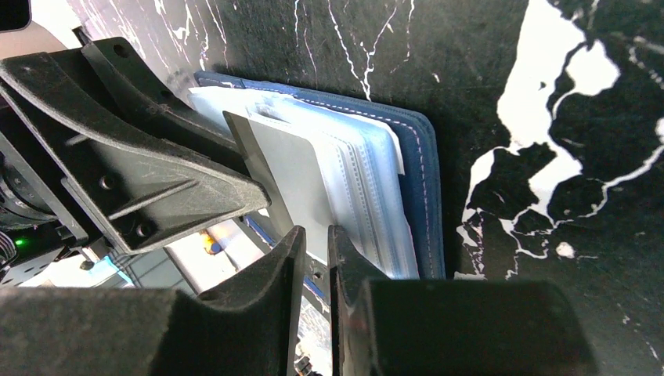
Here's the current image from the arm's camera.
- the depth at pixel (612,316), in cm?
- approximately 8.1 centimeters
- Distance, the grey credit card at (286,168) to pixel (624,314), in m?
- approximately 0.120 meters
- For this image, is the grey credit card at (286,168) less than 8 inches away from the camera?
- yes
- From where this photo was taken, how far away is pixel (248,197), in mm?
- approximately 162 millimeters
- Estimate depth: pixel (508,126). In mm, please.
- approximately 73 millimeters
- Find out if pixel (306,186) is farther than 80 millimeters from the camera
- yes
